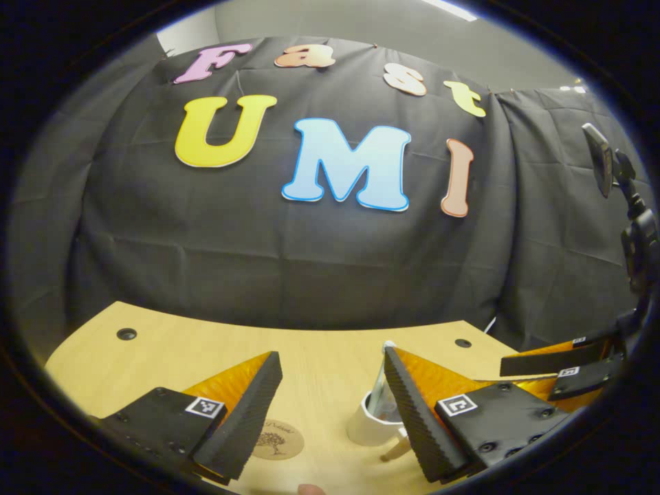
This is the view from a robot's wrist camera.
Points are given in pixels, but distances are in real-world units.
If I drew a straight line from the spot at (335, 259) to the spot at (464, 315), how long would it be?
657 mm
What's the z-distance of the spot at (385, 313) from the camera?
752 mm
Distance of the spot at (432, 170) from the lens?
705 mm
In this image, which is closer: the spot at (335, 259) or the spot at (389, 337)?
the spot at (389, 337)
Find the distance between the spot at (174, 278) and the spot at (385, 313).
774 mm
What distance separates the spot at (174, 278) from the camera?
623 mm
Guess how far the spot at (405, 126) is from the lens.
695 mm
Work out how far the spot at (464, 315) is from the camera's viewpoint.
802 mm
